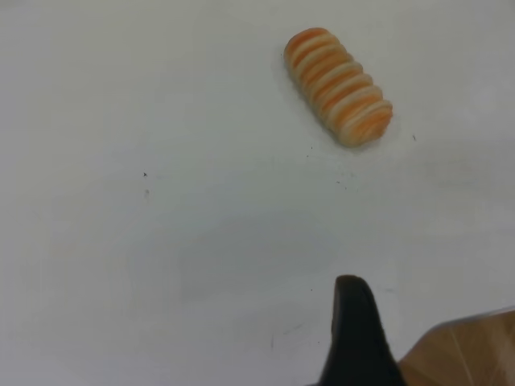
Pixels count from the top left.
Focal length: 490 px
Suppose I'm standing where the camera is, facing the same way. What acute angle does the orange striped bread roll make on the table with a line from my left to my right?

63°

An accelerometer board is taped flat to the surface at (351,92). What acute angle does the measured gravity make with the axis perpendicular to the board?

7°

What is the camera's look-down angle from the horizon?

62°

